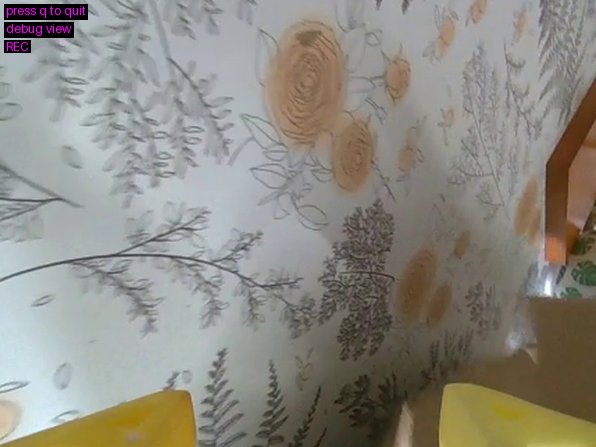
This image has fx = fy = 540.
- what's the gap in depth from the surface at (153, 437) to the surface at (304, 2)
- 9.1 cm.
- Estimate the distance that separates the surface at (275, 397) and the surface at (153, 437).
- 14.2 cm.
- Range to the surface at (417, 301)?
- 29.3 cm.
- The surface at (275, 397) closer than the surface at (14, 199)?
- No.
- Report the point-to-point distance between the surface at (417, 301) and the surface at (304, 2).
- 18.0 cm.
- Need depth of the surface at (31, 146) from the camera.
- 11.4 cm.
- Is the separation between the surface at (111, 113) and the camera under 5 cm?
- No.
